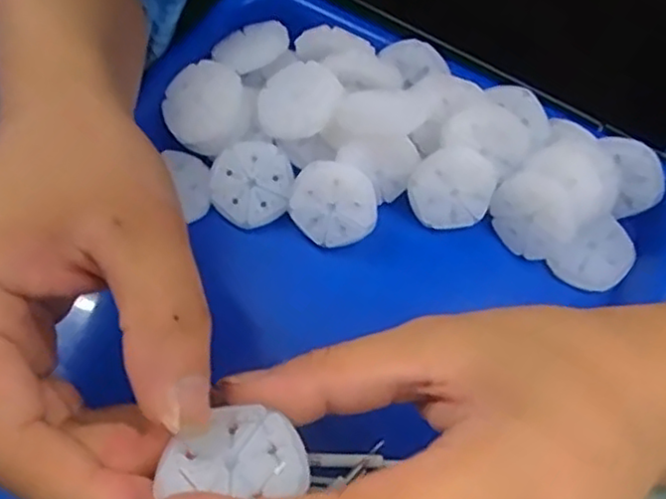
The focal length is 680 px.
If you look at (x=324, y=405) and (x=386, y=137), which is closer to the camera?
(x=324, y=405)

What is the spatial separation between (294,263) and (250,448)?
0.445ft

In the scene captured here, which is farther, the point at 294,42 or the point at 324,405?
the point at 294,42

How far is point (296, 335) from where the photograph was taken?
306 millimetres

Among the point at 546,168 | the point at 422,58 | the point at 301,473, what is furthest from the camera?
the point at 422,58

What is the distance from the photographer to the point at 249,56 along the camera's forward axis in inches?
12.43

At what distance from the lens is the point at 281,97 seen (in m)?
0.304

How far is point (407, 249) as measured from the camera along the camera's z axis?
310 millimetres

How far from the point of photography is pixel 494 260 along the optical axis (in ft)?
1.008

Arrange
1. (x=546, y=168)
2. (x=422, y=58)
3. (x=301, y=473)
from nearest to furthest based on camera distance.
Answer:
1. (x=301, y=473)
2. (x=546, y=168)
3. (x=422, y=58)

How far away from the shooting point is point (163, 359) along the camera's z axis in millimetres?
172

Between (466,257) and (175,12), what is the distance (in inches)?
6.87

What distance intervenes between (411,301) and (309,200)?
2.60 inches

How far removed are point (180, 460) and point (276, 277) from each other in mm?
138

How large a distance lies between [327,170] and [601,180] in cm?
11.3

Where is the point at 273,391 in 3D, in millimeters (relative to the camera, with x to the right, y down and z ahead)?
(-16, 39, 189)

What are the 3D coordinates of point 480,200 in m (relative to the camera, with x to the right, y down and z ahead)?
(0.065, -0.022, 0.299)

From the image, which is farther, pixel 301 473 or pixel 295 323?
pixel 295 323

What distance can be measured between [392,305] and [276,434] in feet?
0.443

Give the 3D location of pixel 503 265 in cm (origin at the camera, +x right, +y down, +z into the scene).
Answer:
(7.7, 0.7, 30.7)

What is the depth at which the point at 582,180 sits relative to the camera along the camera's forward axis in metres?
0.281

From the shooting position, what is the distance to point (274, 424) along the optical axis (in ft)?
0.605

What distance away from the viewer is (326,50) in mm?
309
